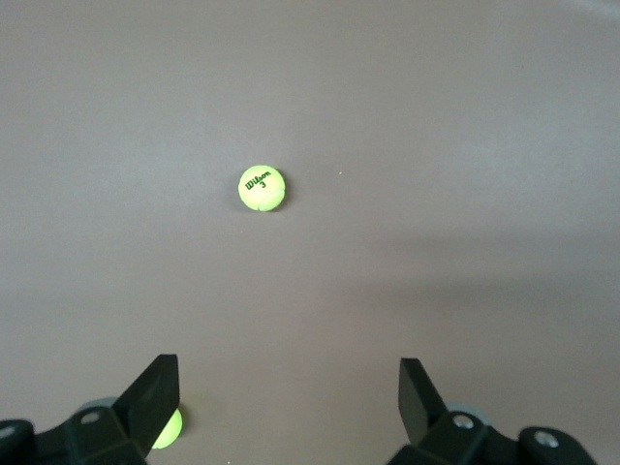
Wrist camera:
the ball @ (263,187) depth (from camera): 538 millimeters
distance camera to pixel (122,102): 587 millimeters
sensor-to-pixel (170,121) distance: 589 millimeters
